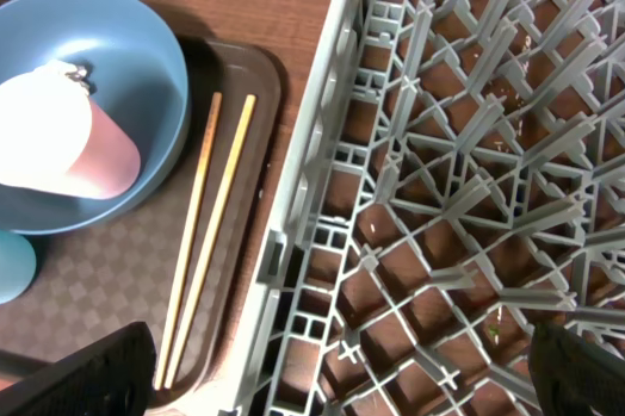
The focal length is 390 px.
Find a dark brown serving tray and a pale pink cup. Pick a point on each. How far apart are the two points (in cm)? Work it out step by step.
Dark brown serving tray: at (100, 287), depth ≈ 30.6 cm
Pale pink cup: at (49, 147), depth ≈ 23.6 cm
Difference in the image plane ≈ 10.1 cm
Depth difference = 30.6 - 23.6 = 7.0 cm
Total distance = sqrt(difference in the image plane^2 + depth difference^2) = sqrt(10.1^2 + 7.0^2) = 12.3 cm
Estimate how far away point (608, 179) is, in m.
0.281
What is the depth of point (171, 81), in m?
0.330
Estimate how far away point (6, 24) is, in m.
0.306
